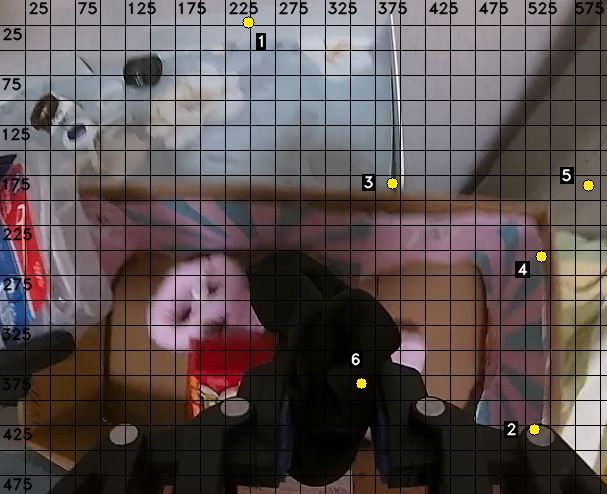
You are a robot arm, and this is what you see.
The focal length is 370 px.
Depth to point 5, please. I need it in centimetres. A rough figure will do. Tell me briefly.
Looks like 31 centimeters.

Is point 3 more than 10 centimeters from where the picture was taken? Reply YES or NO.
YES.

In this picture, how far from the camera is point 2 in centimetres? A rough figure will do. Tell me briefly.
Somewhere near 6 centimeters.

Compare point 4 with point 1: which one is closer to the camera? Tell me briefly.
Point 4, I think.

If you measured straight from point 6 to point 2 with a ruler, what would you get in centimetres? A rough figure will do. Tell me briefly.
About 5 centimeters.

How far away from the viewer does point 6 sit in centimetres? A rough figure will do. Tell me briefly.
Looks like 9 centimeters.

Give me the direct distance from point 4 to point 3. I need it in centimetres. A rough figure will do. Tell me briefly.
~13 centimeters

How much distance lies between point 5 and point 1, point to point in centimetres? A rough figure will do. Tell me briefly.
40 centimeters or so.

